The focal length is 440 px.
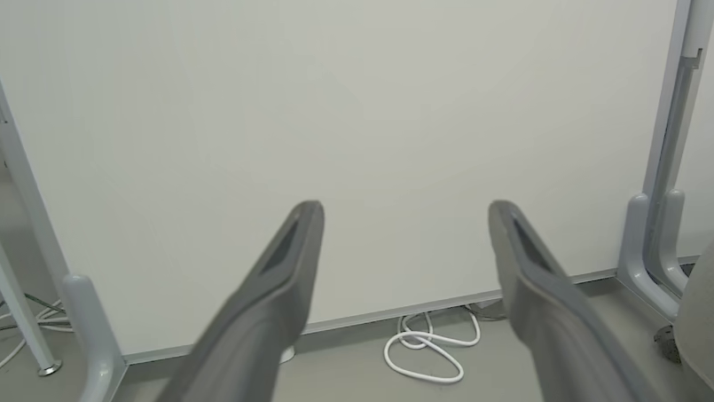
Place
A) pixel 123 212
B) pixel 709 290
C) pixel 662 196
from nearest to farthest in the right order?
pixel 709 290 → pixel 123 212 → pixel 662 196

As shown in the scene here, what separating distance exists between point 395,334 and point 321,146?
415mm

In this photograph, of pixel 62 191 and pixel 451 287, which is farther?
pixel 451 287

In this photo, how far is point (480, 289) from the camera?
2.630 ft

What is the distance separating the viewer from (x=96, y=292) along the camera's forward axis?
0.722m

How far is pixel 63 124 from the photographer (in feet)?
2.003

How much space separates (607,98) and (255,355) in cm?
75.3

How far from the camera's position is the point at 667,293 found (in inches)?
30.54

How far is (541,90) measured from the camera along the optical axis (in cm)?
64.4

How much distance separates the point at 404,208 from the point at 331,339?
1.042ft

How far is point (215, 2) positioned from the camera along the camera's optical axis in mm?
560

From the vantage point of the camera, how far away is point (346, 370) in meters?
0.784

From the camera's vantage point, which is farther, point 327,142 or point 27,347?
point 27,347

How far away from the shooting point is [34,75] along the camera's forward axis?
582mm

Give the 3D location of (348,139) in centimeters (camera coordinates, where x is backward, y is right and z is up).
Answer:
(-65.2, -1.1, 9.2)

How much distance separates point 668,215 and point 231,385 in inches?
36.92

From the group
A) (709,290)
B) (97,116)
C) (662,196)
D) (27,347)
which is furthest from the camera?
(27,347)

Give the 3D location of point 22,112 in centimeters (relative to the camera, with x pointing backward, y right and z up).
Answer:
(-59.9, -42.5, 11.4)

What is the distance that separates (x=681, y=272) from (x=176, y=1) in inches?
38.63

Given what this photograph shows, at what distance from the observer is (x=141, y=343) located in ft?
2.535

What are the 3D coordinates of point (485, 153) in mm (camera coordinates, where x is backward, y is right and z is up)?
(-683, 210, 77)

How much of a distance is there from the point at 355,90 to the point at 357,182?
144mm

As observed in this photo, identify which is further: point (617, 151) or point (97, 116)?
point (617, 151)
